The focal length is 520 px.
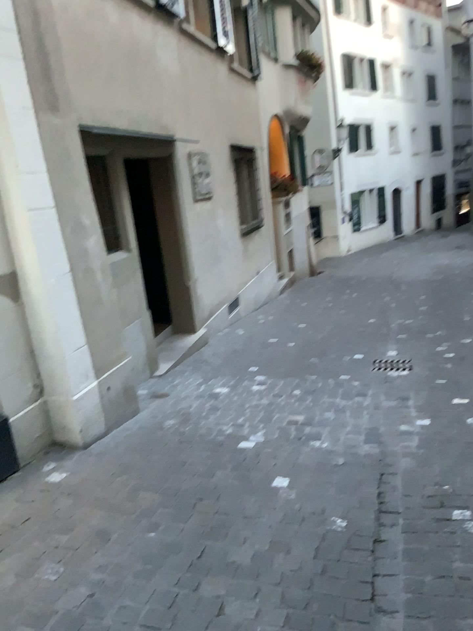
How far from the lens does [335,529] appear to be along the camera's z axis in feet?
7.50

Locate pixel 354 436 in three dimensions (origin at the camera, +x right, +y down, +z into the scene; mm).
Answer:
(751, 804, 3291)

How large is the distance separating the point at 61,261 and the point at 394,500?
2.28m

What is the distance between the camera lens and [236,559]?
211cm

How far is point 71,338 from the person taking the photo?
3232 mm

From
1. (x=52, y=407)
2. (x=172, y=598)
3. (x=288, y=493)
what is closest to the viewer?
(x=172, y=598)

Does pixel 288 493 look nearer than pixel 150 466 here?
Yes

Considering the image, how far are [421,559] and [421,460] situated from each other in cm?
89

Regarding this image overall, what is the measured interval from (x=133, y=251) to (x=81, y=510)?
287 centimetres

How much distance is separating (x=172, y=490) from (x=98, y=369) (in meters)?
1.11

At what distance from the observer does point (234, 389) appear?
448cm

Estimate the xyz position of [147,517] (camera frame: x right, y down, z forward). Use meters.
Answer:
(-0.41, 0.98, 2.44)

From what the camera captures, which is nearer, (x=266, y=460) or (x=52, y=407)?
(x=266, y=460)

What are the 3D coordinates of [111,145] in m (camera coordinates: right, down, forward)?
(-1.12, -1.47, 4.70)

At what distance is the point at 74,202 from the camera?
3.32 m

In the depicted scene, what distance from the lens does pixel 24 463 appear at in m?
3.06

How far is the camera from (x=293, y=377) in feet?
15.7

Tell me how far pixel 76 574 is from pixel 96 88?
3.81 meters

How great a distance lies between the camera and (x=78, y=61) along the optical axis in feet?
13.8

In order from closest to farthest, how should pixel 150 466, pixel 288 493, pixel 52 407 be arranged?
pixel 288 493 → pixel 150 466 → pixel 52 407

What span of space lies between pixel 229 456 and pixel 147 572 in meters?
1.10

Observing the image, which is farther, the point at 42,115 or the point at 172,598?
the point at 42,115

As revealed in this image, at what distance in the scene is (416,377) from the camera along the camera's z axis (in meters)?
4.49
